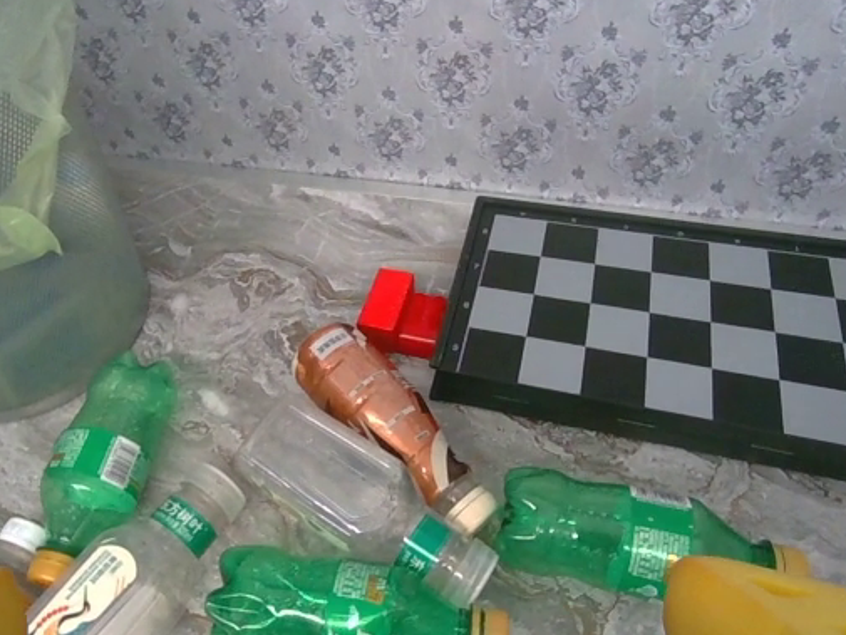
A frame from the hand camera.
[request] Seen from the reverse side of a transparent slide of this photo, which side of the copper-brown bottle at pixel (340,371) is the upright-pointing green bottle at pixel (94,480) on: right or left?
[reply] Right.
[request] Sweeping the copper-brown bottle at pixel (340,371) closer to the upright-pointing green bottle at pixel (94,480): fingers go on which side of the copper-brown bottle at pixel (340,371), right or left, in the camera view?
[reply] Right.
[request] If the screen darkens row by row starting at the top, which of the upright-pointing green bottle at pixel (94,480) or the copper-brown bottle at pixel (340,371) goes dark first?
[reply] The copper-brown bottle.
